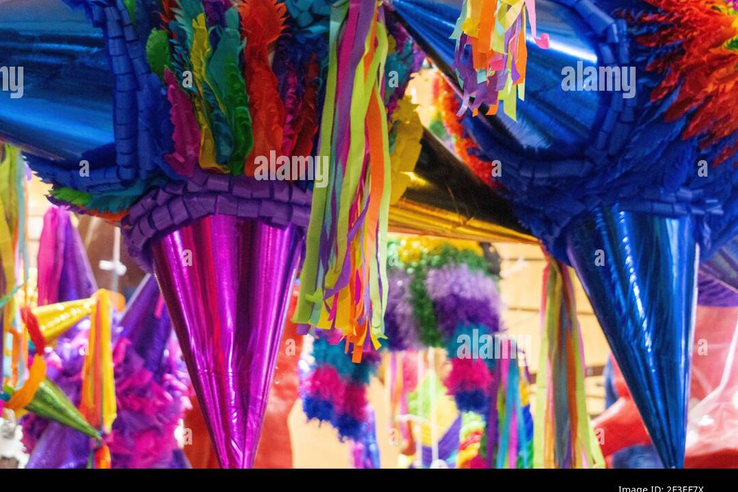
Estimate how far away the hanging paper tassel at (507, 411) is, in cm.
164.6
